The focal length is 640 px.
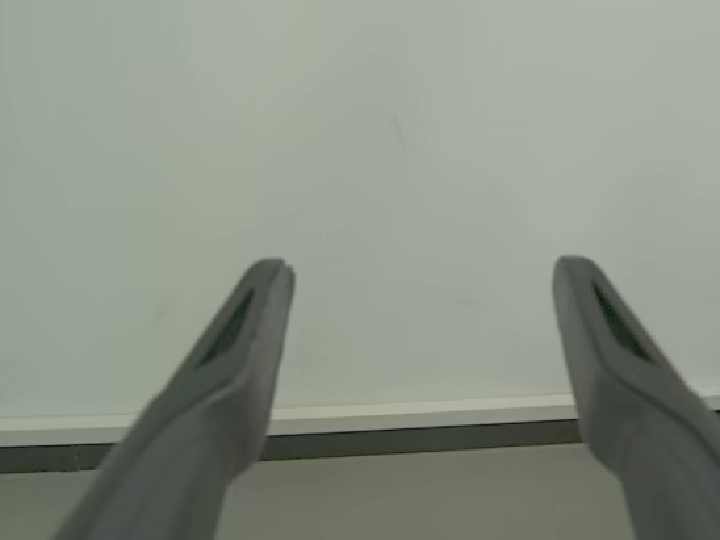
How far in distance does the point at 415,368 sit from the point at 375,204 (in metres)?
0.195

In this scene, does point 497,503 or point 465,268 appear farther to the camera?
point 497,503

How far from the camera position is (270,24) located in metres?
0.462

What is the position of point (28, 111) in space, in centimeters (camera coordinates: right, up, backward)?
(-24.9, 12.0, -48.7)

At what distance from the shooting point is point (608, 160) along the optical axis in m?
0.539

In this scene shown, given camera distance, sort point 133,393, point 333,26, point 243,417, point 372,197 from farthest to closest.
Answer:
point 133,393 > point 372,197 > point 333,26 > point 243,417

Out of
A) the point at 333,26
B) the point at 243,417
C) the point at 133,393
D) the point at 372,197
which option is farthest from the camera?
the point at 133,393

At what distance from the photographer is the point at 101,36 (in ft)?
1.510

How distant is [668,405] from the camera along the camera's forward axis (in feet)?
0.246

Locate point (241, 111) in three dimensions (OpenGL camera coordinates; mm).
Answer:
(-92, 123, -497)

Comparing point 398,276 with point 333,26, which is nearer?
point 333,26

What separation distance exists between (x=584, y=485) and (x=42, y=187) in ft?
1.955

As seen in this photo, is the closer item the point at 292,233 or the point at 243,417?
the point at 243,417

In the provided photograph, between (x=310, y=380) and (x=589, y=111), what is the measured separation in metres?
0.368

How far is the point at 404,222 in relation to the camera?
56.0 cm

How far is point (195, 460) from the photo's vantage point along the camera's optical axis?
0.074m

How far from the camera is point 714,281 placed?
24.50 inches

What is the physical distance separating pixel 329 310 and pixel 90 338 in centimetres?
21.9

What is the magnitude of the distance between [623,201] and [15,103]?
19.93 inches

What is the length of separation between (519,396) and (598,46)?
0.374 meters

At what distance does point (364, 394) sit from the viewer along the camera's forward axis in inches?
26.35

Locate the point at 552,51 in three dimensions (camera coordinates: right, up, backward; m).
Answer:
(0.151, 0.172, -0.484)

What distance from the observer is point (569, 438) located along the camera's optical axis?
2.372ft
